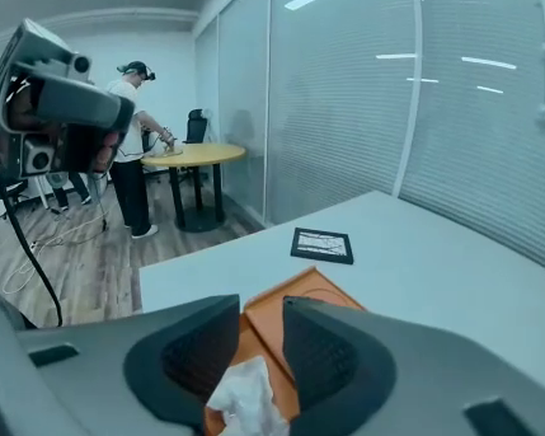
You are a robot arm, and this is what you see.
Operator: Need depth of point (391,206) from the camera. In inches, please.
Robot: 29.1in
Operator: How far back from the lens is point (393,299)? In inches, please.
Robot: 13.8in
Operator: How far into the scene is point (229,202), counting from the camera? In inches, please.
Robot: 94.8in
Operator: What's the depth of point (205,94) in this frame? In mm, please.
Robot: 2376mm
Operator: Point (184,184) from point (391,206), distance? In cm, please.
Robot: 282.8cm
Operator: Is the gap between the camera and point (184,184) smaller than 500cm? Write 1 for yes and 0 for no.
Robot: 1
